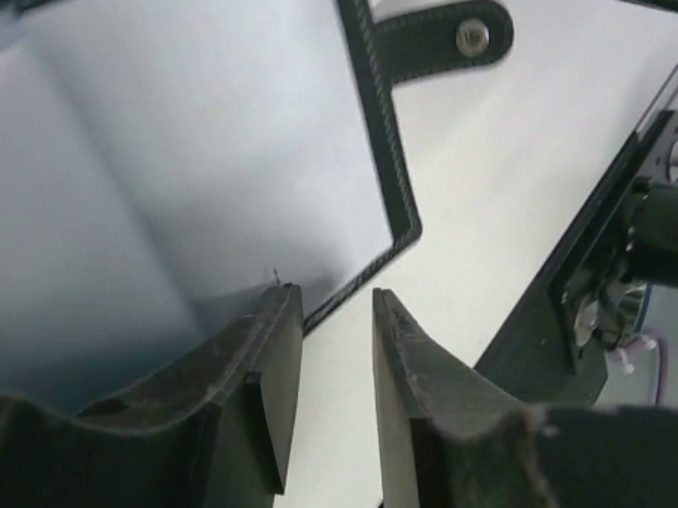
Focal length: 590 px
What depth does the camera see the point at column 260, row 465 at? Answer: ~9.3 cm.
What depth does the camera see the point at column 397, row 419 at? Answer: ~6.7 cm.
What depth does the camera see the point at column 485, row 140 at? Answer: ~22.8 cm.
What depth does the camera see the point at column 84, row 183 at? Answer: ~11.5 cm.
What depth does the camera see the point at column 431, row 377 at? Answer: ~8.6 cm.
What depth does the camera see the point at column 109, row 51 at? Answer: ~11.2 cm.
